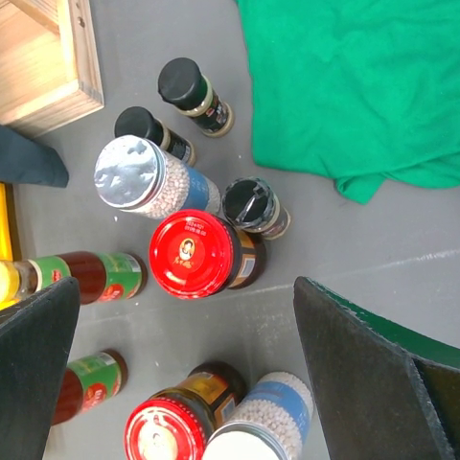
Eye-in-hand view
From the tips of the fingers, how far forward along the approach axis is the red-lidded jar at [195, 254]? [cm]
8.3

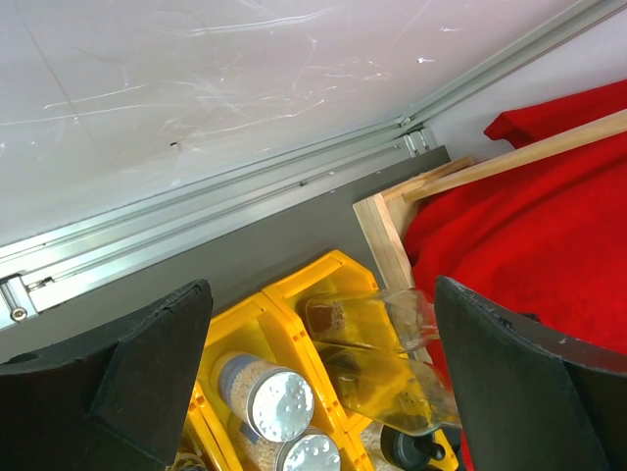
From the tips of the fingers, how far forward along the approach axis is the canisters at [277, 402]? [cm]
1.7

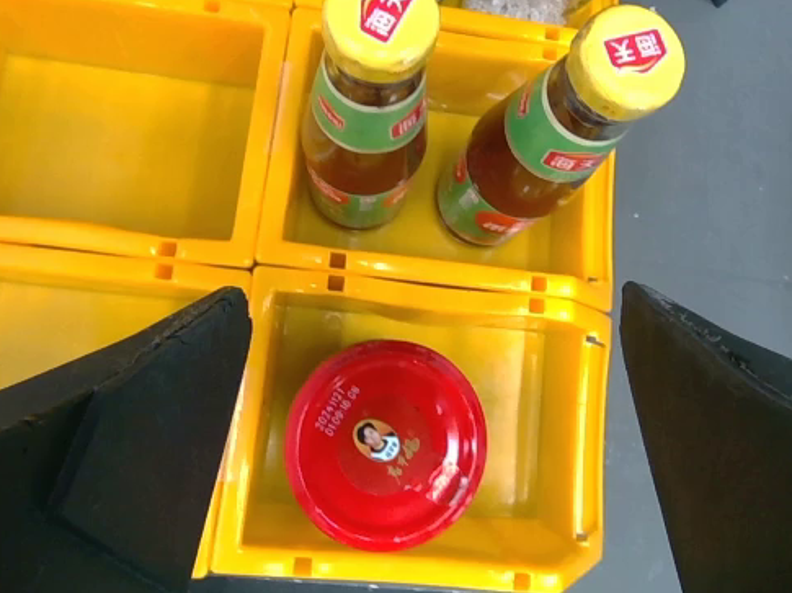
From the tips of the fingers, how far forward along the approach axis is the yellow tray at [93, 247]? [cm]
7.5

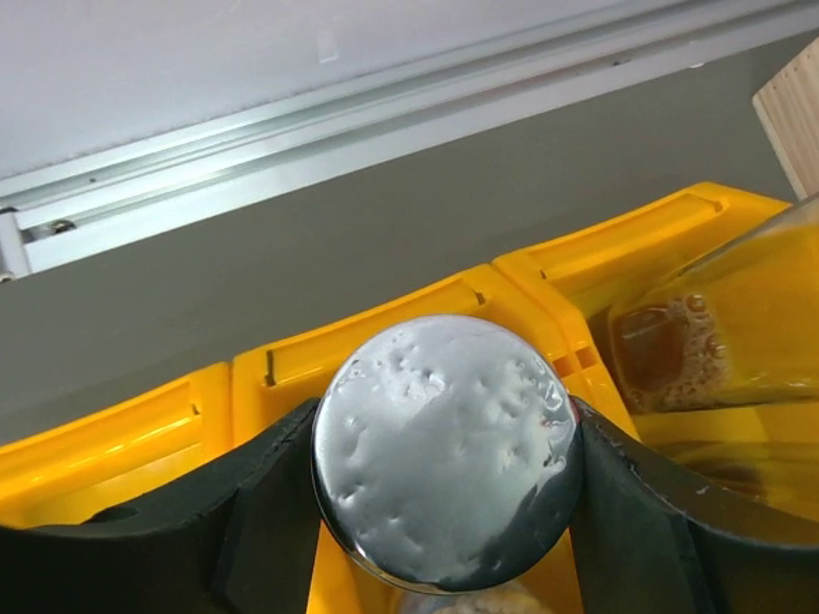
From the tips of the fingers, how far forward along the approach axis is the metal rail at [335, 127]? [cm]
21.5

